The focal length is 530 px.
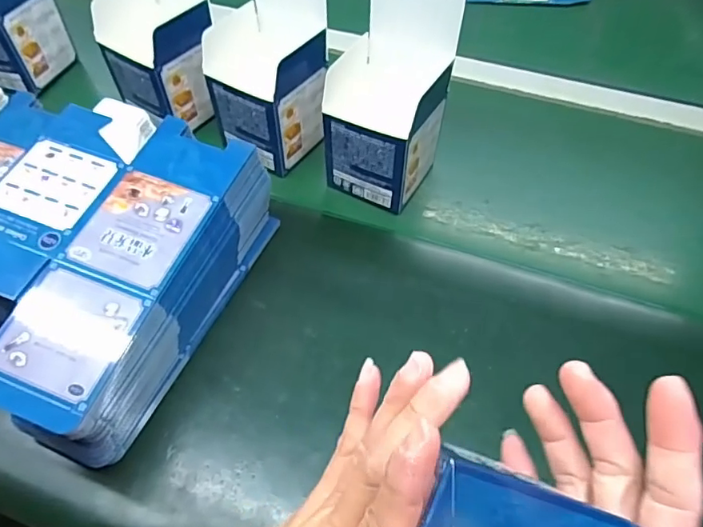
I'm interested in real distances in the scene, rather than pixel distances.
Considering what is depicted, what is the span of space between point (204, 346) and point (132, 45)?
320 millimetres

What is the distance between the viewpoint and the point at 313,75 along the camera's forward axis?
0.484 metres

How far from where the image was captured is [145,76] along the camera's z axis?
502 millimetres

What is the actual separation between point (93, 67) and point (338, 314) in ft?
1.507

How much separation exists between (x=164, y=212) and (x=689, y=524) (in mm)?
343

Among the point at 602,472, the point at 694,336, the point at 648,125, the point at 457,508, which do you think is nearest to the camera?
the point at 457,508

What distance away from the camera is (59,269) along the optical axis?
355 millimetres

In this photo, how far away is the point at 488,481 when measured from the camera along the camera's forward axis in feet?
0.590

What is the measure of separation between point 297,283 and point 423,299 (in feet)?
0.362

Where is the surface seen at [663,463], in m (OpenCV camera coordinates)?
(0.113, 0.072, 0.192)

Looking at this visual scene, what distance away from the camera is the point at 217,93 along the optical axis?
488mm

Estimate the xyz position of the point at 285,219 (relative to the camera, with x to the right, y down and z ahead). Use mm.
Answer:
(-61, -41, 489)

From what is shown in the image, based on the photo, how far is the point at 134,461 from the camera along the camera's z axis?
1.250 ft

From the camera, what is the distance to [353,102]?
0.450m

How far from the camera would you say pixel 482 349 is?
43.3 cm

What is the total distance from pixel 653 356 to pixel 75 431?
422 millimetres

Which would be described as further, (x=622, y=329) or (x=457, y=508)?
(x=622, y=329)

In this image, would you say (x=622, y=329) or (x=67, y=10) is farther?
(x=67, y=10)

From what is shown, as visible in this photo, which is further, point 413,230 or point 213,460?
point 413,230

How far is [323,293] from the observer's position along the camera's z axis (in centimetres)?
45.5

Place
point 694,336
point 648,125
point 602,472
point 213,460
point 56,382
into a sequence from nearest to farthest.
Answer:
point 602,472 < point 56,382 < point 213,460 < point 694,336 < point 648,125

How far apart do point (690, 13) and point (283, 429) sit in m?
0.787

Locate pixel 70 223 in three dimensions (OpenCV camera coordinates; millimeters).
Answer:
(-201, -29, 374)
